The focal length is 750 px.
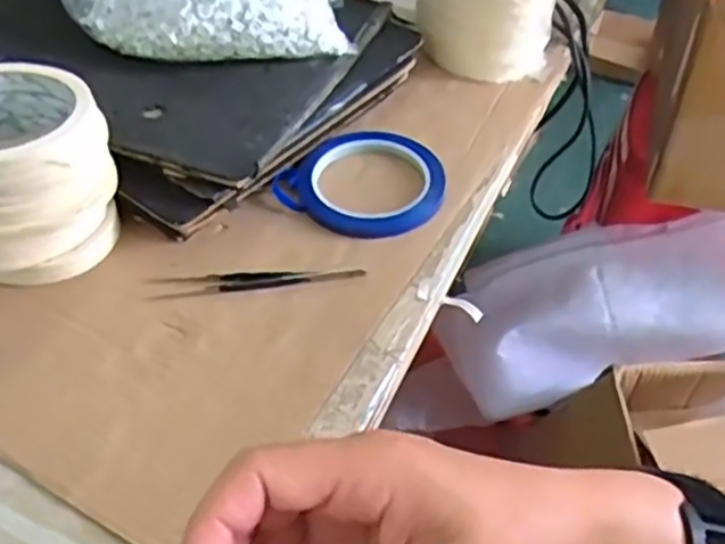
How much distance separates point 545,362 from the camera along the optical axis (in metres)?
1.005

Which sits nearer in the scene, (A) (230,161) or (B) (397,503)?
(B) (397,503)

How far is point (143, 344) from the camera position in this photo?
1.445ft

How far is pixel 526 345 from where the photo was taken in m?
1.003

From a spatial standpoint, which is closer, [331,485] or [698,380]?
[331,485]

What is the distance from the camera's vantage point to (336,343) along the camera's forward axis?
0.439 meters

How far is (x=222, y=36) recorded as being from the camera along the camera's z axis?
517mm

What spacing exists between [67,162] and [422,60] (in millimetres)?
324

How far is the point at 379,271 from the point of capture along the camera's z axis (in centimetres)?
47.2

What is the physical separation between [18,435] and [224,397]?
0.109 metres

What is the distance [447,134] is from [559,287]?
507 mm

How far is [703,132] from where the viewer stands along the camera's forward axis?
76.4 cm

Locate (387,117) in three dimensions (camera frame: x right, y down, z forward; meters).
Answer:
(0.019, -0.116, 0.568)

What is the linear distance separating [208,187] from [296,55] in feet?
0.434

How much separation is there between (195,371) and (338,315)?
8.9cm

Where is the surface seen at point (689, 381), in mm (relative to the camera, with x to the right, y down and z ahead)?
(400, 134, 924)

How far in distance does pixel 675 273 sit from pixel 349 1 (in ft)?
1.847

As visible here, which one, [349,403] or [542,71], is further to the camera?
[542,71]

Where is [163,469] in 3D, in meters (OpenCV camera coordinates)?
(-0.102, 0.101, 0.387)

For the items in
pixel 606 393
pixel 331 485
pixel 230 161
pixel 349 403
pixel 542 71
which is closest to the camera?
pixel 331 485

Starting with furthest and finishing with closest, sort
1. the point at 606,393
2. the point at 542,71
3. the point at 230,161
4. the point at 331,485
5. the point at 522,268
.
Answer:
the point at 522,268 > the point at 606,393 > the point at 542,71 > the point at 230,161 > the point at 331,485

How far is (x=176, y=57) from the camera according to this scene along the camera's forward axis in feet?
1.734

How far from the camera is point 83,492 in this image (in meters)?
0.379
